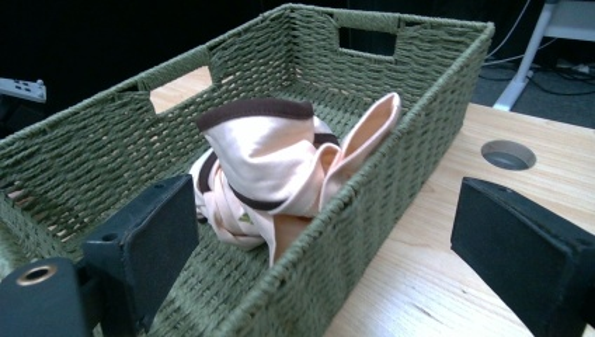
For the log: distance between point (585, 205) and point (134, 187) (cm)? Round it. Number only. 44
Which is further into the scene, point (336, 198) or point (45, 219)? point (45, 219)
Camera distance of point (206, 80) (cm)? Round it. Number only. 54
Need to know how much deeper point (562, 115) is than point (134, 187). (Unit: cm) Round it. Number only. 97
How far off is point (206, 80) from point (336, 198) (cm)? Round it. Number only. 47
